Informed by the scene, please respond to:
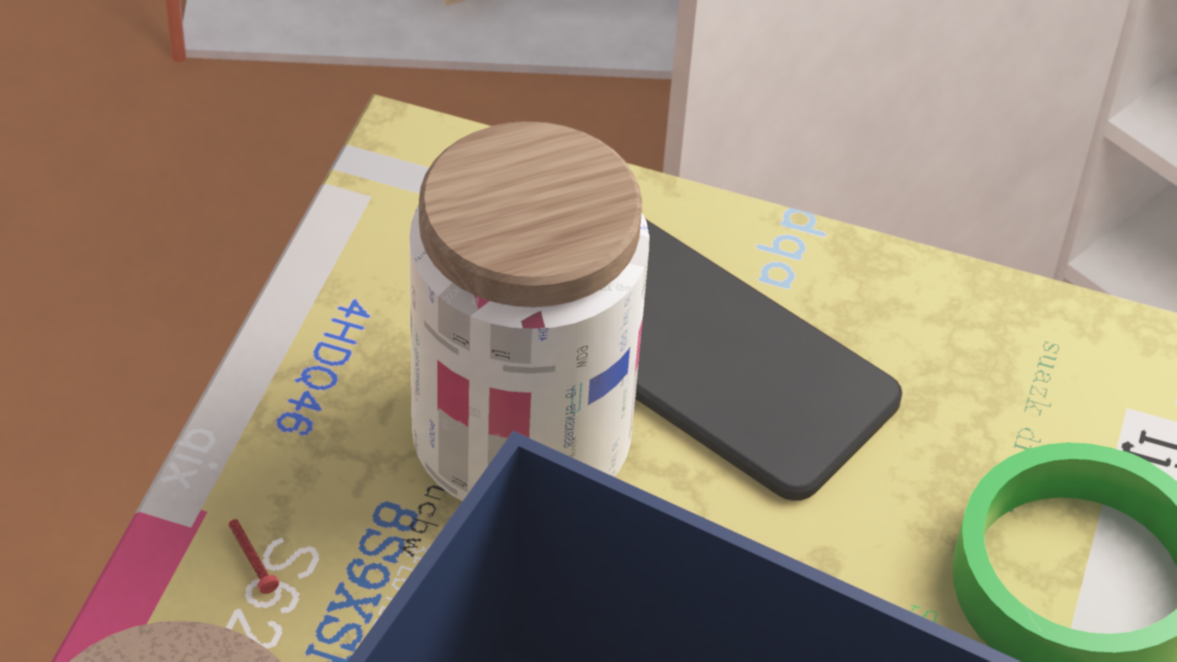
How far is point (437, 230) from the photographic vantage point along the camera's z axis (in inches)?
33.25

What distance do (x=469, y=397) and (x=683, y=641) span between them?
11.7 cm

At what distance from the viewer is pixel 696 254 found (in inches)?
39.70

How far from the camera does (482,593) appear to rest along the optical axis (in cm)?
83.1

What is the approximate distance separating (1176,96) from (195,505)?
1160 millimetres

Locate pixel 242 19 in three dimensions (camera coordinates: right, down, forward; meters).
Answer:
(-0.323, -0.290, 2.382)

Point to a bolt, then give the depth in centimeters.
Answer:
[254, 559], 90.8 centimeters

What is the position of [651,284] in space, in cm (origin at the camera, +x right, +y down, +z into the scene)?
(2.4, -1.8, 99.7)

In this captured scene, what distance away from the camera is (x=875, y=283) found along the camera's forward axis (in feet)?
3.33

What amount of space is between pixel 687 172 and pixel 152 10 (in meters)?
1.00

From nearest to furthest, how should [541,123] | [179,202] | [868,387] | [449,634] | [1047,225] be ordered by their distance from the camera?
[449,634] < [541,123] < [868,387] < [1047,225] < [179,202]

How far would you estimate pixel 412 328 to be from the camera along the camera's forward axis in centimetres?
89.4

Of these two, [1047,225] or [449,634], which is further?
[1047,225]

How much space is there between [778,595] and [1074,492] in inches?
7.89

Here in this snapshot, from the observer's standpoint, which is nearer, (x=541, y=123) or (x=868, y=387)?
(x=541, y=123)

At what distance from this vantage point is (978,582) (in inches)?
35.16

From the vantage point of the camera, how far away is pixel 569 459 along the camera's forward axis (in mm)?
799

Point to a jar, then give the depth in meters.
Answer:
(525,300), 0.839 meters

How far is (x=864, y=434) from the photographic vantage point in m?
0.95
